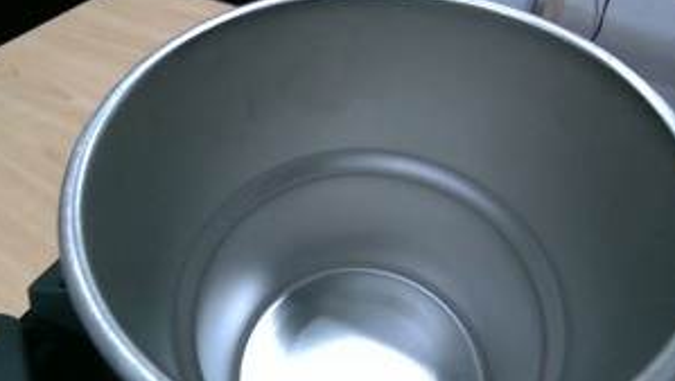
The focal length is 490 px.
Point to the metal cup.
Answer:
[396, 224]

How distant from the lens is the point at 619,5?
1862 millimetres

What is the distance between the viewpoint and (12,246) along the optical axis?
29.4 cm

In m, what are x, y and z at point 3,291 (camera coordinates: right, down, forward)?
(-0.192, 0.058, 0.273)

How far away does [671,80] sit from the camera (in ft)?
5.06

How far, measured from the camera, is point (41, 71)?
426mm

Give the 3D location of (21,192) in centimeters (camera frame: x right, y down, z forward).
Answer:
(-21.6, 0.2, 32.5)

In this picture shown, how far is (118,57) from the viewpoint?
440 mm

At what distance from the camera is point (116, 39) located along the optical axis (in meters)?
0.46

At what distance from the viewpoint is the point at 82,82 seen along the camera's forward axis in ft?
1.36

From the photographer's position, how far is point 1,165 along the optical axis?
1.124 ft

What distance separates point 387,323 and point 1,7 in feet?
3.80
